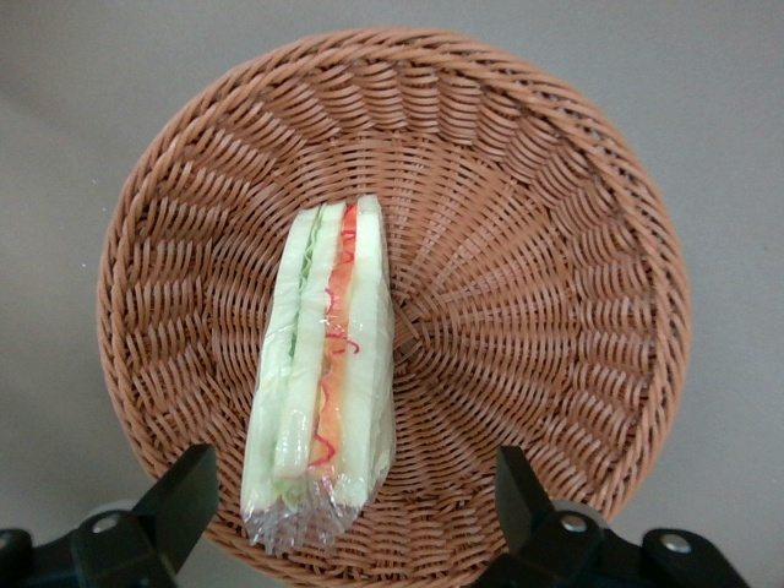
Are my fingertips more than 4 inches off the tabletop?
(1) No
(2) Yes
(2)
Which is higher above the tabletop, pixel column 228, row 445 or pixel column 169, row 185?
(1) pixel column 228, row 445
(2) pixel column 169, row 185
(2)
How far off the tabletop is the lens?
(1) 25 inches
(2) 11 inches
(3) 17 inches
(2)
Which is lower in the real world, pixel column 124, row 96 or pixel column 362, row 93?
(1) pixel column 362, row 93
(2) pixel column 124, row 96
(2)
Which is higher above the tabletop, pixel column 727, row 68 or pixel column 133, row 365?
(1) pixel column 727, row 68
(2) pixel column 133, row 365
(2)
